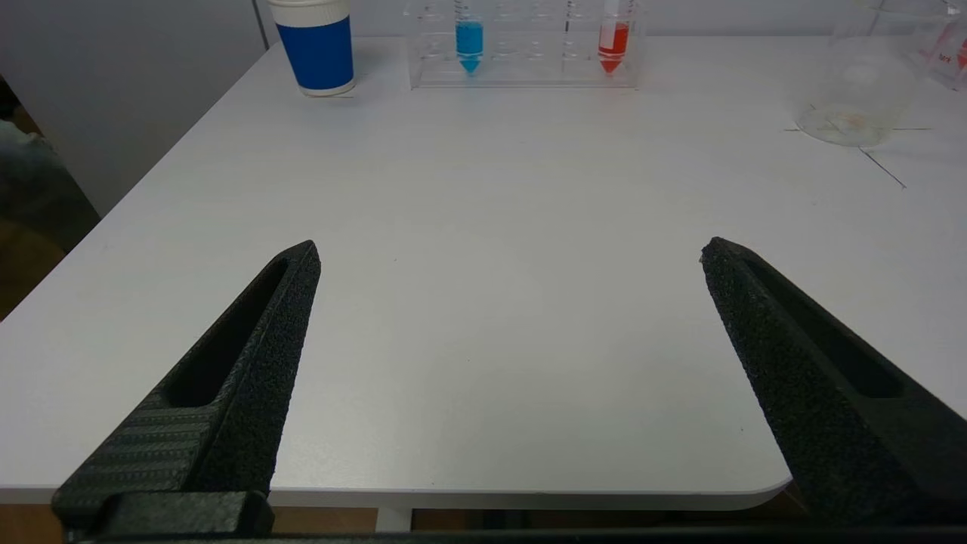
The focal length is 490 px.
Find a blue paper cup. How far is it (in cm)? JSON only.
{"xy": [327, 51], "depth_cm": 48.3}
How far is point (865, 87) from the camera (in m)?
0.419
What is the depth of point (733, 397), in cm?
24.1
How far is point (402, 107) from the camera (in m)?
0.491
